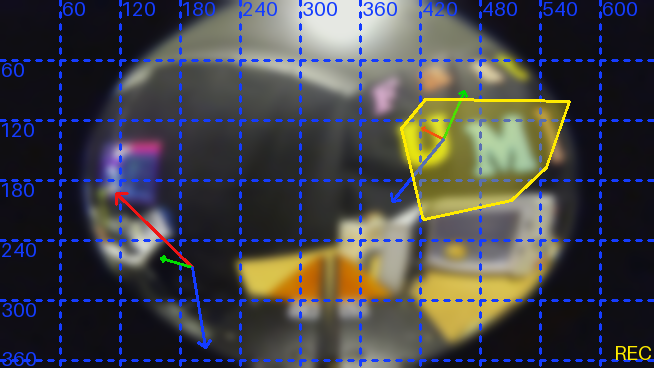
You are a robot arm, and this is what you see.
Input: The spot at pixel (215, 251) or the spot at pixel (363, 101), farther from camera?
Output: Measured from the camera, the farther of the spot at pixel (215, 251) and the spot at pixel (363, 101) is the spot at pixel (363, 101).
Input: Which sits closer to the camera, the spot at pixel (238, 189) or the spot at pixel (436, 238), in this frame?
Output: In the comparison between the spot at pixel (238, 189) and the spot at pixel (436, 238), the closer to the camera is the spot at pixel (436, 238).
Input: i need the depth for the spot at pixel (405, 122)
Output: From the look of it, the spot at pixel (405, 122) is 81.8 cm from the camera.
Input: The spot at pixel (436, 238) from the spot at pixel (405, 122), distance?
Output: As the crow flies, the spot at pixel (436, 238) to the spot at pixel (405, 122) is 75.1 cm.
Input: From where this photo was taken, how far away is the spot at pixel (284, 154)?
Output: Seen from the camera, the spot at pixel (284, 154) lies at a depth of 93.3 cm.
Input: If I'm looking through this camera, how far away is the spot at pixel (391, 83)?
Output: Measured from the camera, the spot at pixel (391, 83) is 88.2 cm away.
